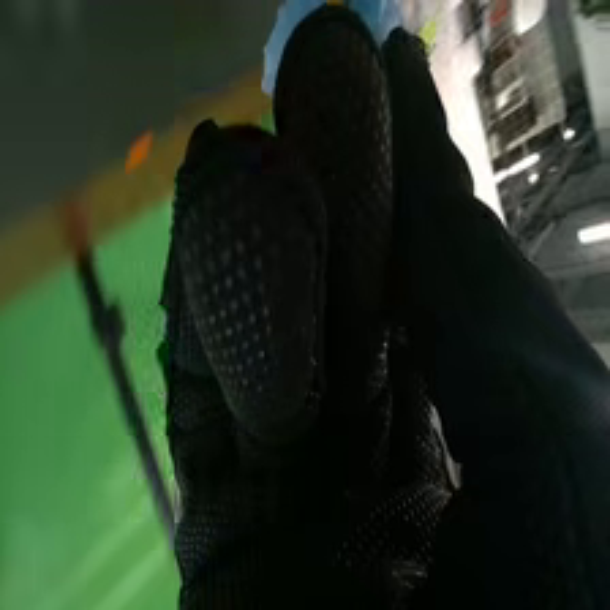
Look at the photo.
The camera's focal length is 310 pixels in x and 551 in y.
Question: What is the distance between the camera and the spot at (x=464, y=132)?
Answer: From the lens, the spot at (x=464, y=132) is about 2784 mm away.

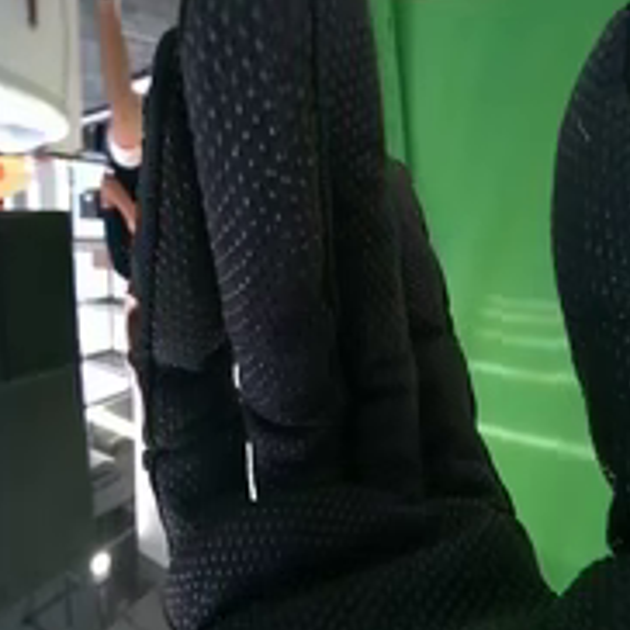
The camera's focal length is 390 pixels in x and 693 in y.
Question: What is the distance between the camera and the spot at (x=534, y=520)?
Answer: From the lens, the spot at (x=534, y=520) is about 1079 mm away.

